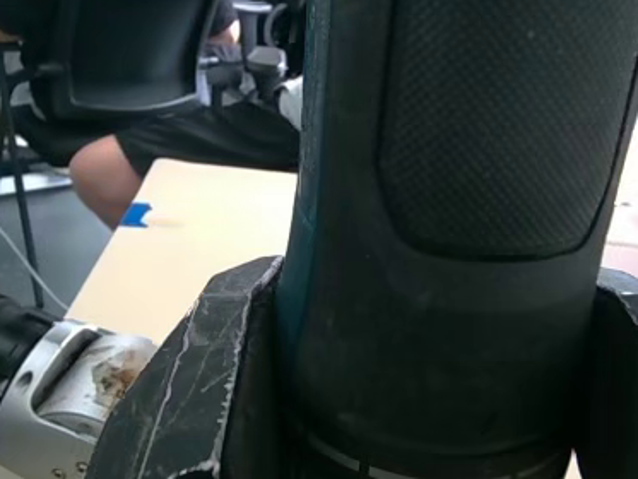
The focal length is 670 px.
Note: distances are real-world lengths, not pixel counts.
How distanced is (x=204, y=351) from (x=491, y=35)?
42 millimetres

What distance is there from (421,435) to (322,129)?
0.113 ft

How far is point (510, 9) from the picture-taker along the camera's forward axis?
0.055m

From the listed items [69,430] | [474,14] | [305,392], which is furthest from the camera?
[69,430]

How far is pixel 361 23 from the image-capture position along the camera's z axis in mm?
59

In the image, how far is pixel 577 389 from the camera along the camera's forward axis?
7.8cm

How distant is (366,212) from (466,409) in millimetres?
24

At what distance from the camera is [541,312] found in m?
0.068

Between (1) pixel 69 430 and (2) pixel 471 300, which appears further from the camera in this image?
(1) pixel 69 430

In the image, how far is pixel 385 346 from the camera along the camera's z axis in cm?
6.9

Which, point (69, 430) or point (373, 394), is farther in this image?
point (69, 430)

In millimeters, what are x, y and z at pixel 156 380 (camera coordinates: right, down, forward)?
(-16, 14, 68)

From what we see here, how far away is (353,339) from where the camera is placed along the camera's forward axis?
0.070 meters

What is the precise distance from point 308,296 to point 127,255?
433 mm

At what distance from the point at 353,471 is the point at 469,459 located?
0.013m

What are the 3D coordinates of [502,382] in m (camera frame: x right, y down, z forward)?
(0.019, 0.015, 0.071)

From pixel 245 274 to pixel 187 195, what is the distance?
51.4cm

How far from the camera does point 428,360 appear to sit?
2.70 inches

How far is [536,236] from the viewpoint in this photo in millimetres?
64

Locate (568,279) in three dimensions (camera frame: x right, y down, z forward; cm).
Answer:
(2.6, 0.4, 6.9)

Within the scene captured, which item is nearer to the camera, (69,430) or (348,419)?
(348,419)

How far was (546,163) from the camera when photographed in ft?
0.200

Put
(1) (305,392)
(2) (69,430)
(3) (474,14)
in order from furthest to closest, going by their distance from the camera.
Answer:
(2) (69,430), (1) (305,392), (3) (474,14)
